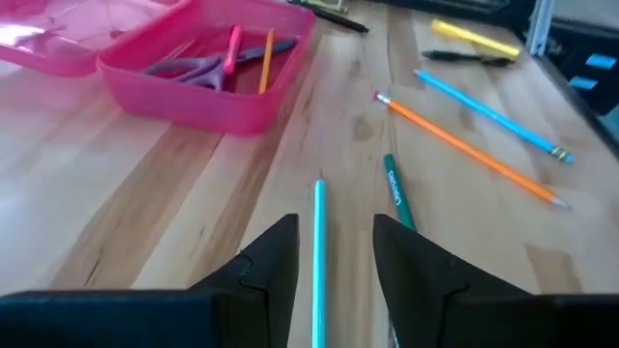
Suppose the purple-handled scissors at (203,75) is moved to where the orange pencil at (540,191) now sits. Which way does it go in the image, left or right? Right
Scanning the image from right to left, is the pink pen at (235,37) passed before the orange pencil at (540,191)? No
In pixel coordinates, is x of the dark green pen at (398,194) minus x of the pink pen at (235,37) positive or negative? Positive
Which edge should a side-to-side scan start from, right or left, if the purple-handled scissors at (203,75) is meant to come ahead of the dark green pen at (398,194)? Left
